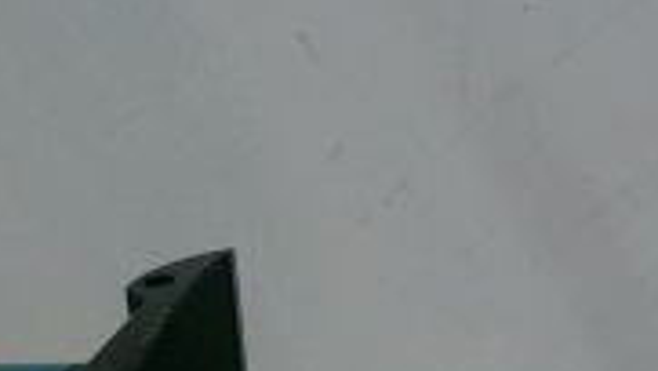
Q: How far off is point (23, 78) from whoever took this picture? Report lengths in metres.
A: 0.324 m.
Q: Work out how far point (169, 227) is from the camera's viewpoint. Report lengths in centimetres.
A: 31.3 cm.
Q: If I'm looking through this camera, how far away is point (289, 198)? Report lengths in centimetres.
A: 30.7 cm.
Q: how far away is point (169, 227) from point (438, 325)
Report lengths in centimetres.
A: 10.9 cm.
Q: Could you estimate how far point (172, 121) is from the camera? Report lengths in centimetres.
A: 31.4 cm.
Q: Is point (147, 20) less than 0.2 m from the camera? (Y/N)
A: N.
